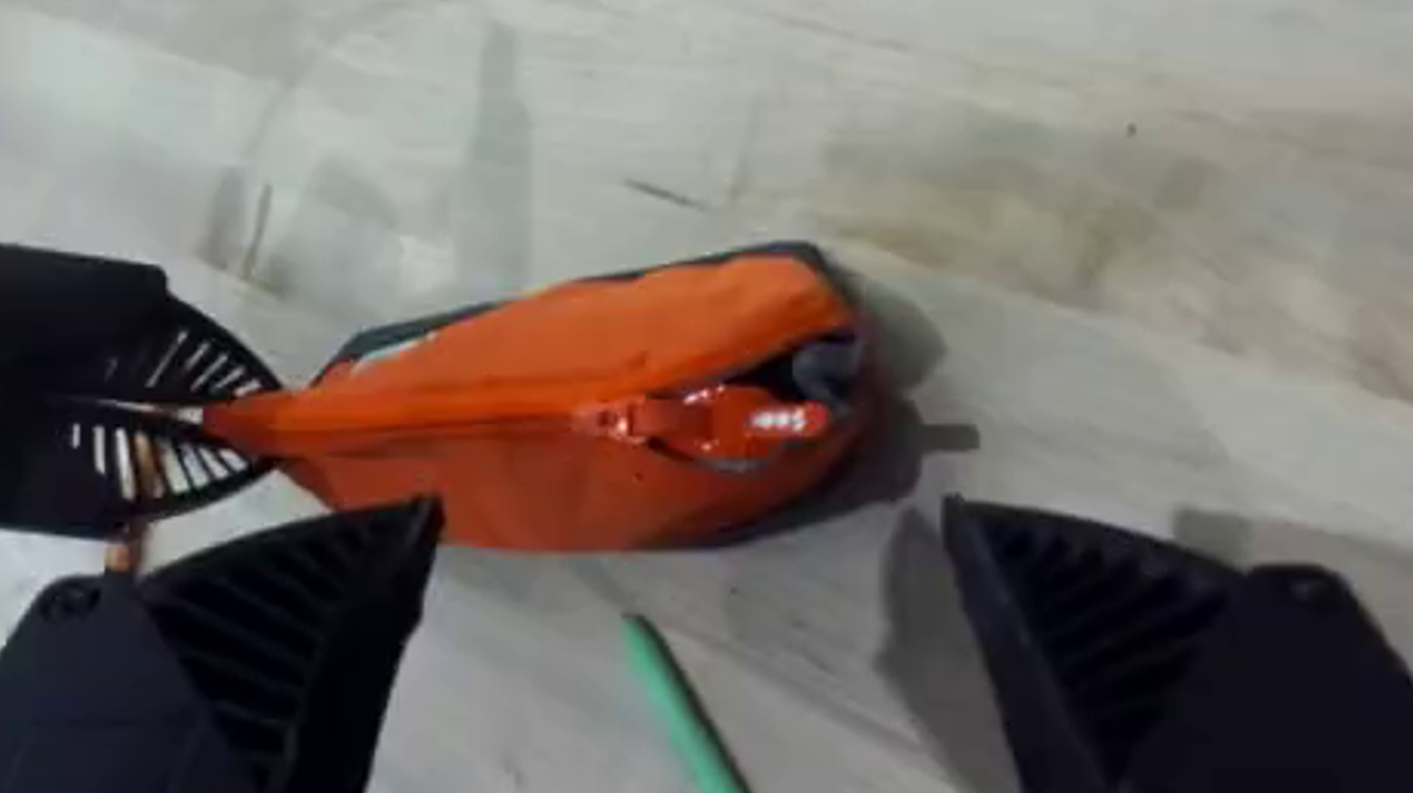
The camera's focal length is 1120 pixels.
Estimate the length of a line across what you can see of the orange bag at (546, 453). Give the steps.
Real size: about 7.5 cm
Endpoints: (518, 302), (565, 549)
Size in pixels = sqrt((565 - 518)^2 + (549 - 302)^2) = 251 px
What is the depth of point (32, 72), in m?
0.637
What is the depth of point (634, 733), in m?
0.375
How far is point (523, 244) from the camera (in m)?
0.423
